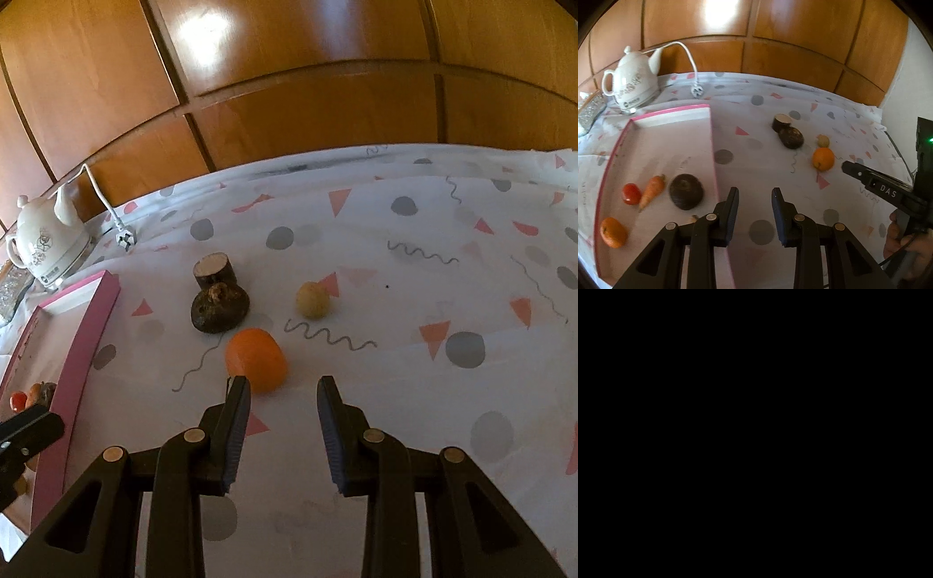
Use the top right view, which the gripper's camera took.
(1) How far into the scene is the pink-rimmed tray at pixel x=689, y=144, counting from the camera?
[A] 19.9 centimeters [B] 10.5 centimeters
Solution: A
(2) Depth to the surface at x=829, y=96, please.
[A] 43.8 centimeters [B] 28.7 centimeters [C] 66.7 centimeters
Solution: A
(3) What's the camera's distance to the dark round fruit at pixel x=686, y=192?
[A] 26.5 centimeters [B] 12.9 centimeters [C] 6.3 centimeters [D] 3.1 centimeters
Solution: B
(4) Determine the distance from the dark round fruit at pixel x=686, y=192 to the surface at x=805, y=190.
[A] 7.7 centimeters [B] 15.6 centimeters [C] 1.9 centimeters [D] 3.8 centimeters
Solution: B
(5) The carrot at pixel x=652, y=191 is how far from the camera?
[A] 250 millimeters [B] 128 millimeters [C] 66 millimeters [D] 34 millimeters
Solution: B
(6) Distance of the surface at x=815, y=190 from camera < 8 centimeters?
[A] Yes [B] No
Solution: B
